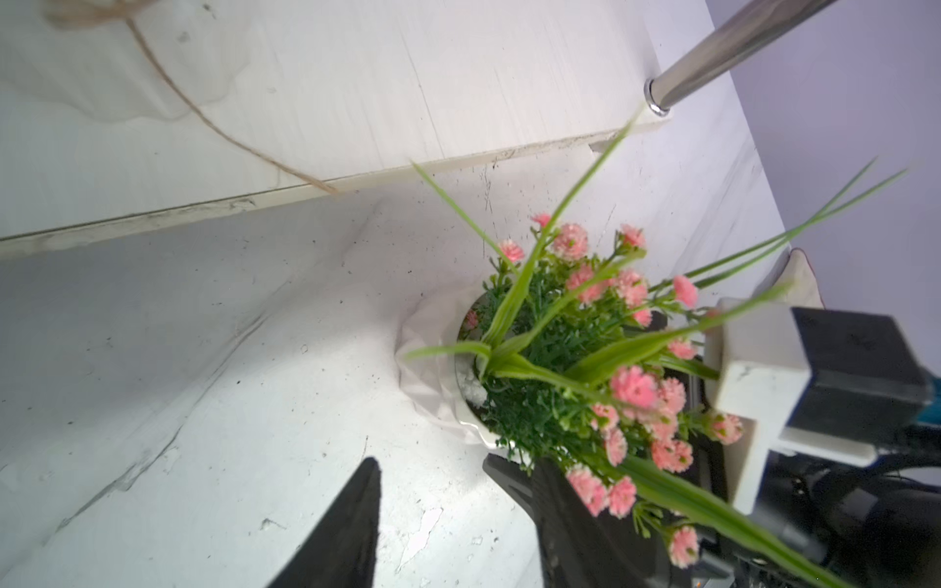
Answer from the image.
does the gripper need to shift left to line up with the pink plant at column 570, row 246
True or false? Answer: false
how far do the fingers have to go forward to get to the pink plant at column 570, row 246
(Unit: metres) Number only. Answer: 0.046
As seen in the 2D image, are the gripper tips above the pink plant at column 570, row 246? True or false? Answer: false
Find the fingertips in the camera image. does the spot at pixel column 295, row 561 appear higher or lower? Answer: lower
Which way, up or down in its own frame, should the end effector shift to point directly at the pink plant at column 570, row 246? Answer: up
